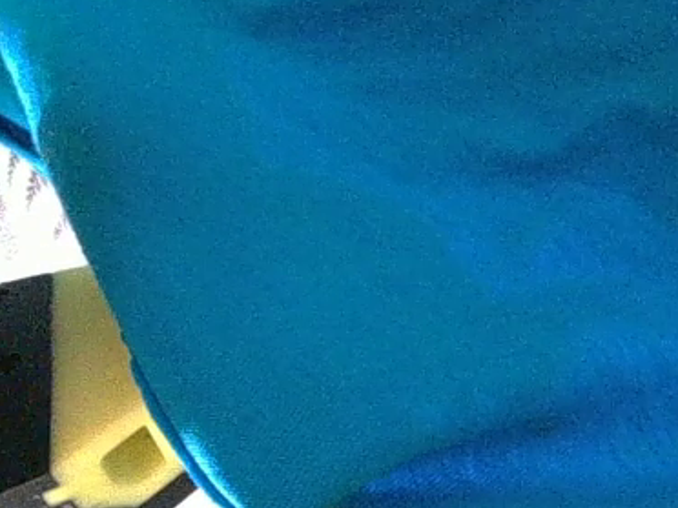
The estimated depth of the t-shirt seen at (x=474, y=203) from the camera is 16 cm.
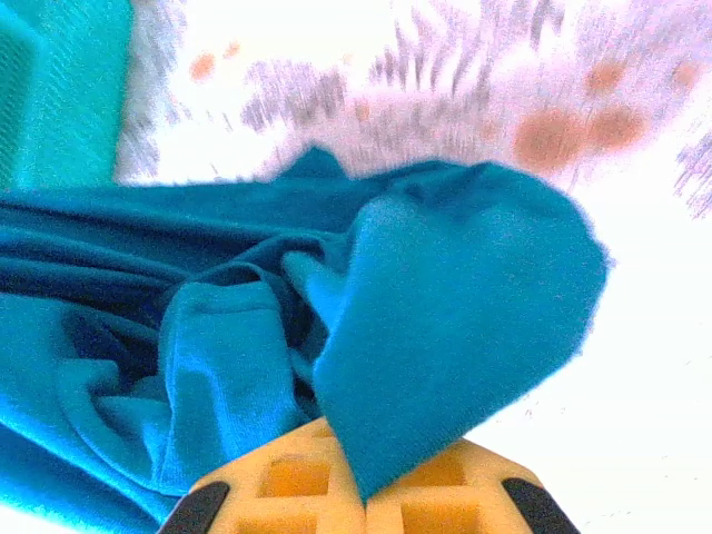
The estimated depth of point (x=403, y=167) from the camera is 33 cm.
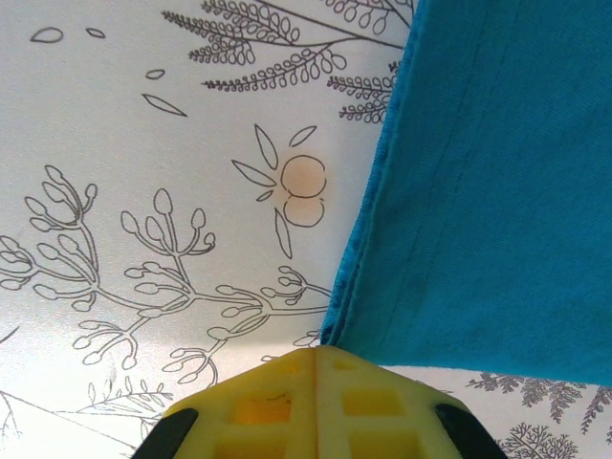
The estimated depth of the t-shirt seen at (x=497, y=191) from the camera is 9 cm.
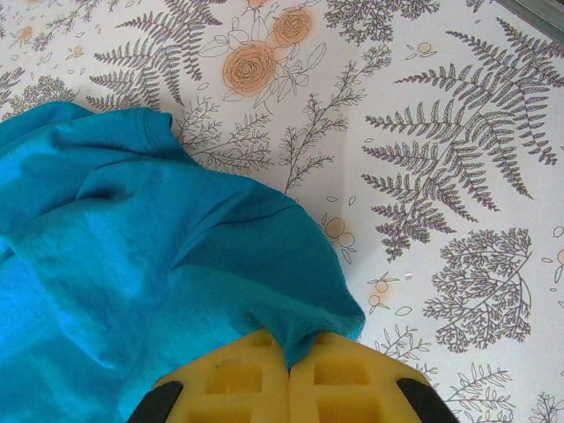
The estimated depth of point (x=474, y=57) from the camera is 20 cm.
